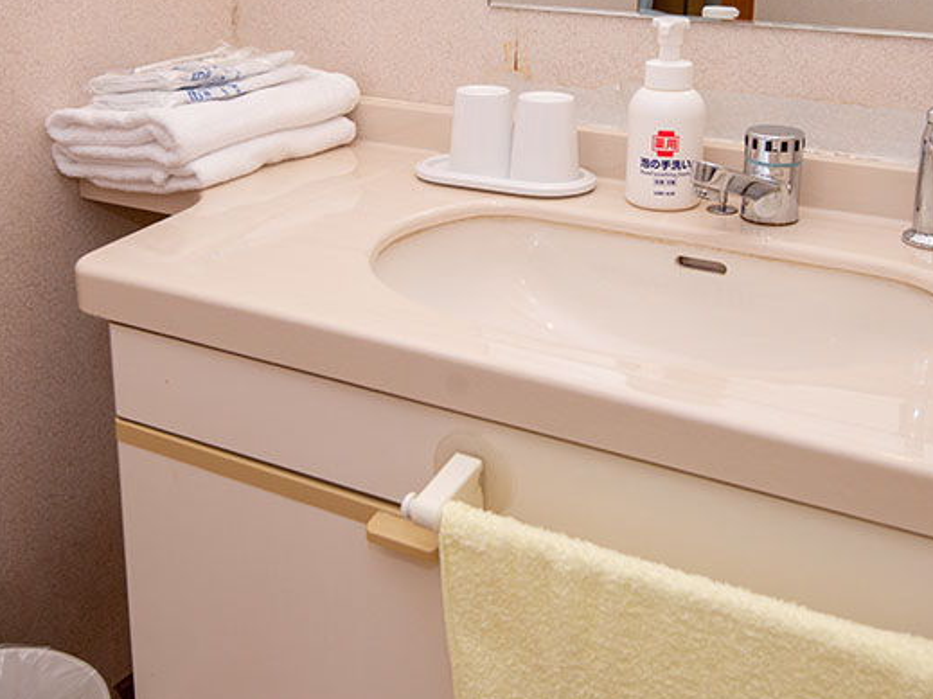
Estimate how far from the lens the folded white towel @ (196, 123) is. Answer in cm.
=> roughly 108.2 centimeters
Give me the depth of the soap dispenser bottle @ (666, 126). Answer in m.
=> roughly 1.057 meters
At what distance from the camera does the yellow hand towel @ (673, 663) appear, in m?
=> roughly 0.716 meters
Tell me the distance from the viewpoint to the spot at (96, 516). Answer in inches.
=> roughly 50.3 inches
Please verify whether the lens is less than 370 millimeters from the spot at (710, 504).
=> no
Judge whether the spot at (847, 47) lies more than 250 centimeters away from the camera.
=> no
